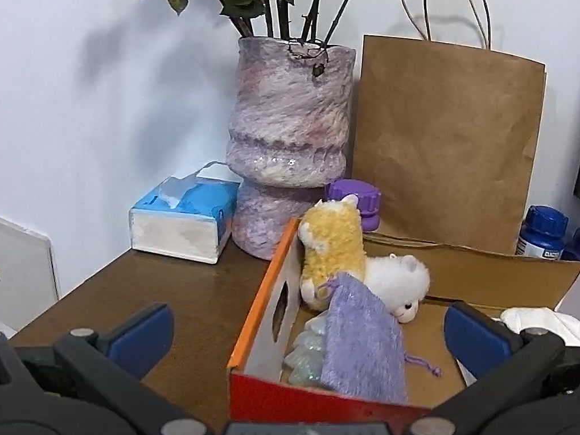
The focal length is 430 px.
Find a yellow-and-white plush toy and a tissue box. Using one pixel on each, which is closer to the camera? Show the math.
Yellow-and-white plush toy: at (329, 234), depth ≈ 35.8 cm
Tissue box: at (184, 218), depth ≈ 42.9 cm
Depths: 35.8 < 42.9
Closer: yellow-and-white plush toy
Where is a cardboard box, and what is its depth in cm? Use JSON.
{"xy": [494, 283], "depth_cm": 40.6}
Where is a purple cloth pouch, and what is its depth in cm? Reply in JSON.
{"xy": [364, 342], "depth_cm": 26.5}
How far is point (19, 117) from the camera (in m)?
0.657
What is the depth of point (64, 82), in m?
0.606
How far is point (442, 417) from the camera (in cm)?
6.3
